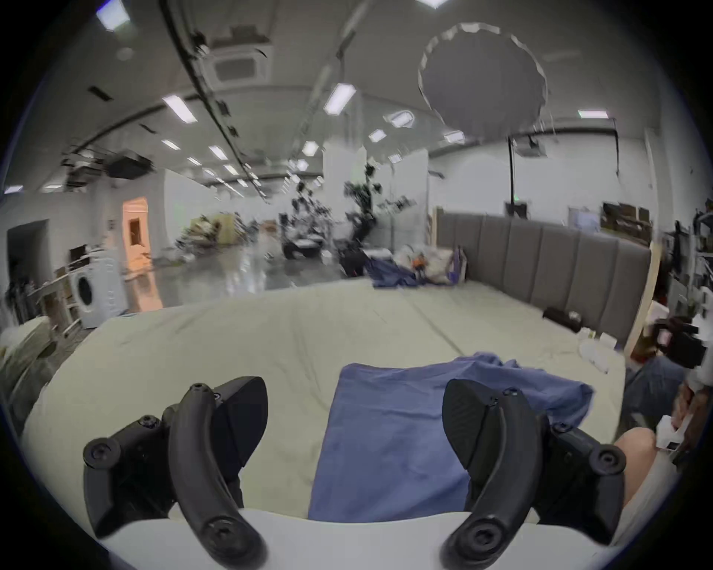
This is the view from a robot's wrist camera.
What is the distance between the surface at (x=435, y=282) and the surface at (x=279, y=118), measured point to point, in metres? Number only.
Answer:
7.708
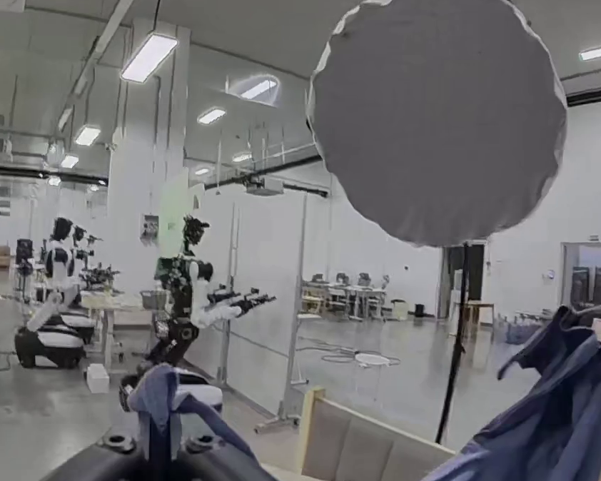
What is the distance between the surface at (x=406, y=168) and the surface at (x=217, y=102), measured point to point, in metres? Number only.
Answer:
7.288
